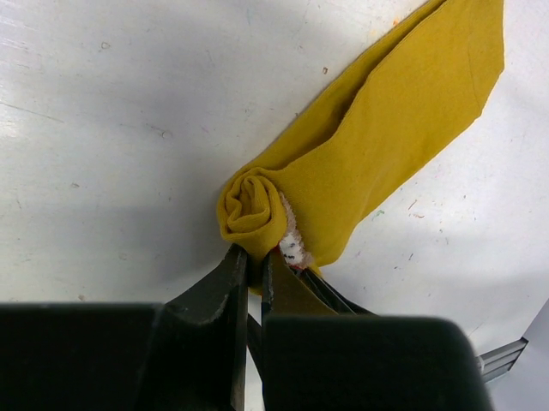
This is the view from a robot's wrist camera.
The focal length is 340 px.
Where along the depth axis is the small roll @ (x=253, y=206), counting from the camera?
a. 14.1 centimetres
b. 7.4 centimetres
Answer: a.
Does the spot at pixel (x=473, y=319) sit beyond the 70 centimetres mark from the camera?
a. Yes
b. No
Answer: b.
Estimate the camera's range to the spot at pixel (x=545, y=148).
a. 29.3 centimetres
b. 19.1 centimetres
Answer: a.
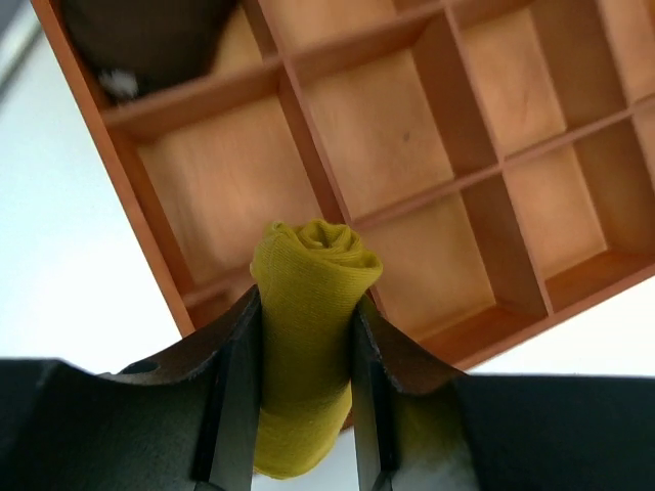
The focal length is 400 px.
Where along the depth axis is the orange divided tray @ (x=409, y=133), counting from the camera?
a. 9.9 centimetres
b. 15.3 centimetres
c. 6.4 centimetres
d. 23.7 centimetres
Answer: d.
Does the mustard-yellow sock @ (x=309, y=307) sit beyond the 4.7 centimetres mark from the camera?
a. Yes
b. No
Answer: a.
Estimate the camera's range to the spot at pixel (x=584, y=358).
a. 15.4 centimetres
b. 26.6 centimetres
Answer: b.
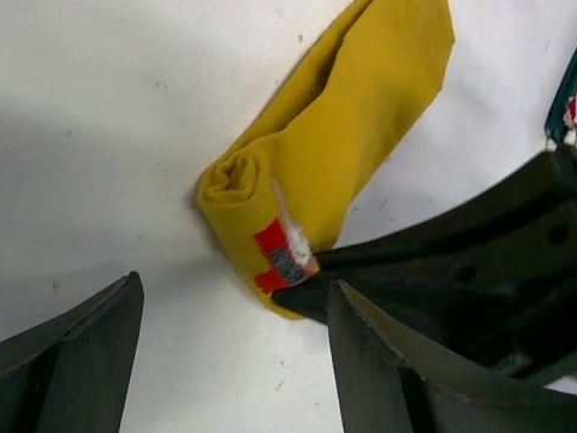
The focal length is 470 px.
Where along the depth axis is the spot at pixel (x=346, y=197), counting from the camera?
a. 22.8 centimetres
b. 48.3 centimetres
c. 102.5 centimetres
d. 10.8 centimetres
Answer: a.
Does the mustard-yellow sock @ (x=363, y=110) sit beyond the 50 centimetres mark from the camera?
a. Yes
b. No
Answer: b.
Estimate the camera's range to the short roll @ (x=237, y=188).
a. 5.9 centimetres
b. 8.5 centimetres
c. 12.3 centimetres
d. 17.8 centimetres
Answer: d.
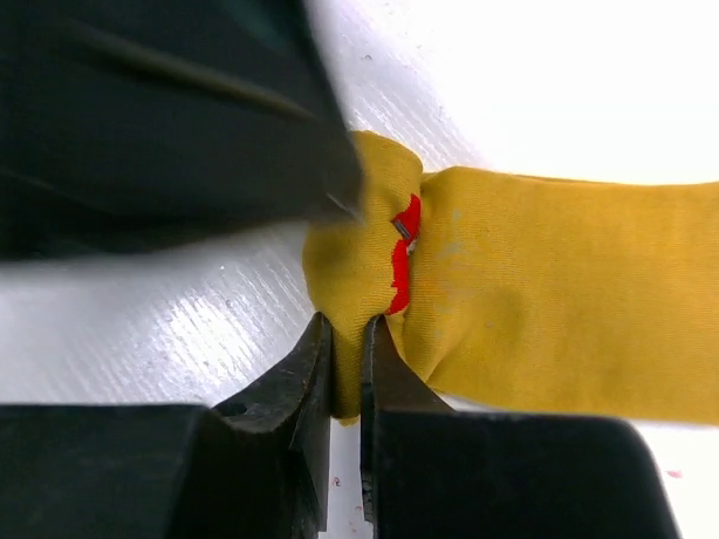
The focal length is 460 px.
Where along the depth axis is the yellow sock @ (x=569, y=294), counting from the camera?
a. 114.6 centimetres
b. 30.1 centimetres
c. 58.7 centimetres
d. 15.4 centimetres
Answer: d.
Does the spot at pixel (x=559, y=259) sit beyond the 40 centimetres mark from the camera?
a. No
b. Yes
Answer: a.
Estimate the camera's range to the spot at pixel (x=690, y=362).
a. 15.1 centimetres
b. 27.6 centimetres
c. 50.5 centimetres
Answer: a.
